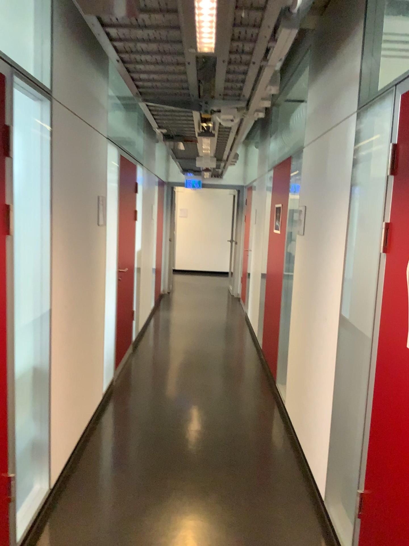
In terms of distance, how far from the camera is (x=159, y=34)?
184cm

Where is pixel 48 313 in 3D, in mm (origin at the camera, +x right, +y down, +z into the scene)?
(-803, 241, 2352)

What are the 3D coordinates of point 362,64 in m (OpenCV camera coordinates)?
(0.78, -0.99, 2.22)

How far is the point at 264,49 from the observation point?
6.19 feet

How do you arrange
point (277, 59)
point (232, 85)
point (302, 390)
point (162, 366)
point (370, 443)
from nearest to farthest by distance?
point (370, 443)
point (277, 59)
point (232, 85)
point (302, 390)
point (162, 366)

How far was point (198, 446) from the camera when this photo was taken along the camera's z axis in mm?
3160

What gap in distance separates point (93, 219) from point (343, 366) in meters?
1.88

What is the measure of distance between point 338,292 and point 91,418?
2.07m

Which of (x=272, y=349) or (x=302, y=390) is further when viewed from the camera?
(x=272, y=349)

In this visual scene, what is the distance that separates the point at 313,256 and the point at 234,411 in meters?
1.51

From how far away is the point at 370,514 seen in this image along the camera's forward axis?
1.75 meters

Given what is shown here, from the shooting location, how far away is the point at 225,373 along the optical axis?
4.59m

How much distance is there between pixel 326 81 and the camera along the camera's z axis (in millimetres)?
2918

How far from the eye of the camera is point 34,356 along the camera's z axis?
231cm

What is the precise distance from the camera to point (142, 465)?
2895 mm

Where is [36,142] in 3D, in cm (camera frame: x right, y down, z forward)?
(-79, -59, 215)

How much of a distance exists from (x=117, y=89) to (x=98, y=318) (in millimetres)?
1765

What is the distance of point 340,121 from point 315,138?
0.65m

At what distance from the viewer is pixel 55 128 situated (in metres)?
2.37

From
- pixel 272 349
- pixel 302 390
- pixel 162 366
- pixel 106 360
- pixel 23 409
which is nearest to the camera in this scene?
pixel 23 409

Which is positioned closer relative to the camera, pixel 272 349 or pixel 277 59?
pixel 277 59

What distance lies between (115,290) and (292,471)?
6.98 ft

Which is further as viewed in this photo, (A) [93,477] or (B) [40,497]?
(A) [93,477]
